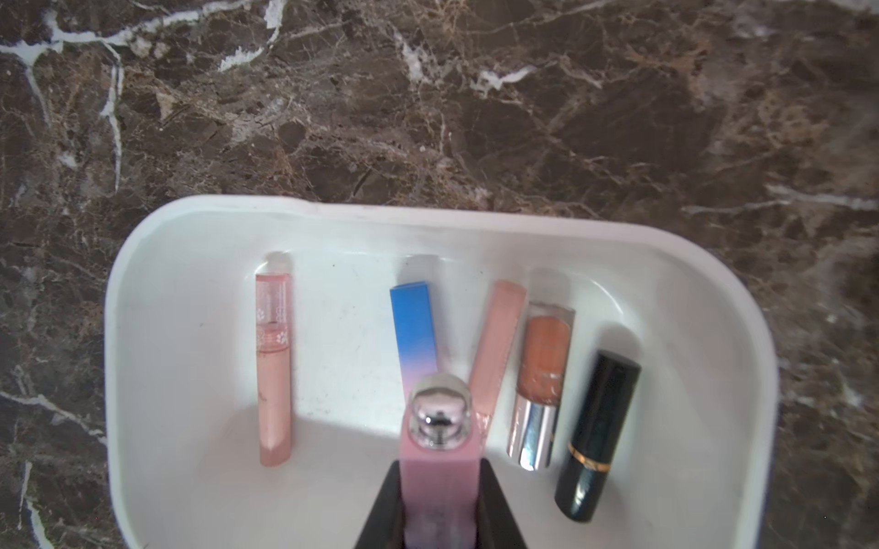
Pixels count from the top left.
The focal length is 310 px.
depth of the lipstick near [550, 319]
approx. 14.8 cm

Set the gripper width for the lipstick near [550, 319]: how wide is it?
approx. 2.1 cm

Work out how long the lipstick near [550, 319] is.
approx. 7.7 cm

